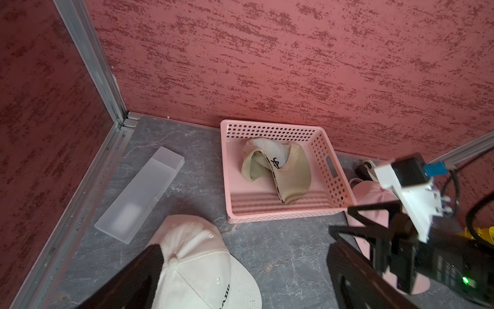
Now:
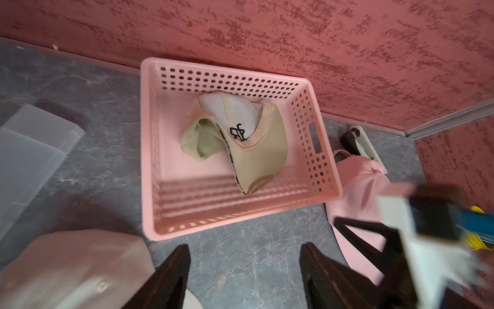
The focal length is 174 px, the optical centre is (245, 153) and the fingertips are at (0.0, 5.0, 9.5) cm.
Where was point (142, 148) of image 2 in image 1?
[224, 169]
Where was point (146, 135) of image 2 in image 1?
[225, 162]
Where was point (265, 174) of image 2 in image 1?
[296, 191]
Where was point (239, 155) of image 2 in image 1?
[278, 176]
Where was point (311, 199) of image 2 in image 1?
[332, 207]
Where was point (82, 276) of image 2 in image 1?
[202, 228]
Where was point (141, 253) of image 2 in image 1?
[219, 234]
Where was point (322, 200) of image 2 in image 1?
[341, 207]
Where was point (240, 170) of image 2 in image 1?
[279, 185]
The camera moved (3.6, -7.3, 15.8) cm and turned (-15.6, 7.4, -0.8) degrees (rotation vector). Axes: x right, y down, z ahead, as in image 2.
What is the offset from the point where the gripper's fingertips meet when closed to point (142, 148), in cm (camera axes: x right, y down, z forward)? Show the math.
In image 1: (224, 169)
Lens distortion: small
Without the rotation = (224, 169) rotated by (15.6, -7.4, 0.8) degrees = (200, 120)
Disparity in x = 200 − 142 = 58 px
Pixels from centre = 200 − 245 = -45 px
Depth = (focal length × move right − pixels from centre × move ahead) / disparity = (174 × 3.6 − (-45) × 15.8) / 58 = (626.4 − (-711)) / 58 = 1337.4 / 58 = 23.1 cm
Right of the camera = (x − centre x) × depth / focal length = (142 − 245) × 23.1 / 174 = -13.7 cm
Down from the camera = (y − centre y) × depth / focal length = (148 − 153) × 23.1 / 174 = -0.7 cm
Offset = (right, down, depth) − fingertips = (-13.7, -0.7, 23.1) − (0.0, 5.0, 9.5) = (-13.7, -5.7, 13.6) cm
Between the fingers? no
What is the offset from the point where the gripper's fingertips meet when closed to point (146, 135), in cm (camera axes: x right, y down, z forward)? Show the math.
In image 1: (225, 162)
Lens distortion: small
Without the rotation = (225, 162) rotated by (15.6, -7.4, 0.8) degrees = (201, 113)
Disparity in x = 201 − 146 = 55 px
Pixels from centre = 201 − 245 = -44 px
Depth = (focal length × move right − pixels from centre × move ahead) / disparity = (174 × 3.6 − (-44) × 15.8) / 55 = (626.4 − (-695.2)) / 55 = 1321.6 / 55 = 24.0 cm
Right of the camera ≈ -13.6 cm
Down from the camera ≈ -2.3 cm
Offset = (right, down, depth) − fingertips = (-13.6, -2.3, 24.0) − (0.0, 5.0, 9.5) = (-13.6, -7.3, 14.5) cm
Between the fingers? no
